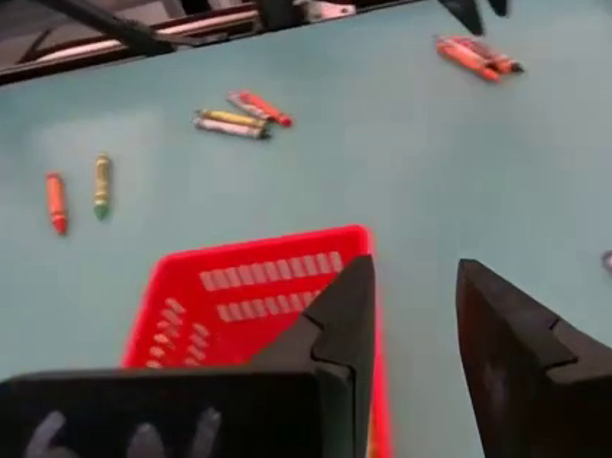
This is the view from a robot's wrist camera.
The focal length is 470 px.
[request] Do you know how far the fingertips are from the red tray at pixel column 252, row 305?
[1] 0.34 metres [2] 0.18 metres
[reply] 2
